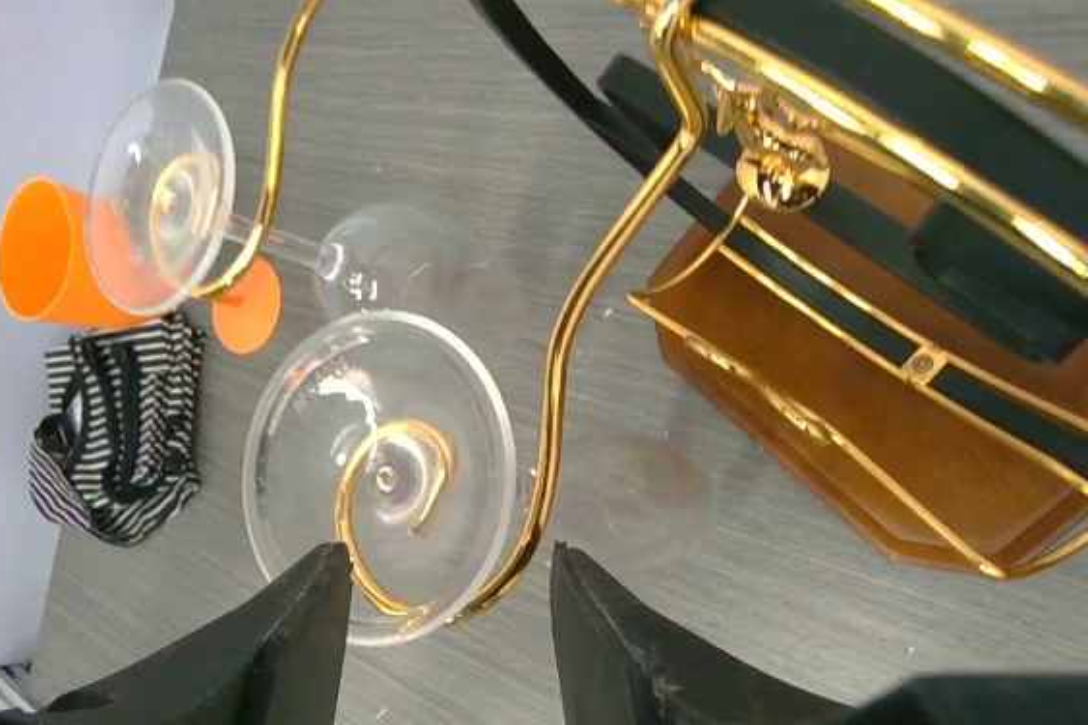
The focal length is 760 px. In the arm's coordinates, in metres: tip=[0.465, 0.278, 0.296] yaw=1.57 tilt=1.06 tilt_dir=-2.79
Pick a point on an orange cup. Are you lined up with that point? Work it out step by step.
Orange cup: pixel (47, 283)
Where the gripper would land if lowered vertically: (454, 561)
Error right in the image ≈ -0.376 m
Error up in the image ≈ 0.161 m
Image right, in the arm's axes = (cos(yaw), sin(yaw)) = (cos(1.57), sin(1.57)) = (0.001, 1.000)
Image up, in the arm's axes = (-sin(yaw), cos(yaw)) = (-1.000, 0.001)
Move = error right * image right + error up * image up = -0.376 * (0.001, 1.000) + 0.161 * (-1.000, 0.001) = (-0.161, -0.376) m
New position = tip + move = (0.465, 0.278) + (-0.161, -0.376) = (0.304, -0.098) m
Distance to move = sqrt((-0.161)^2 + (-0.376)^2) = 0.409 m
Lined up (within 0.02 m)? 0.409 >= 0.02, so no
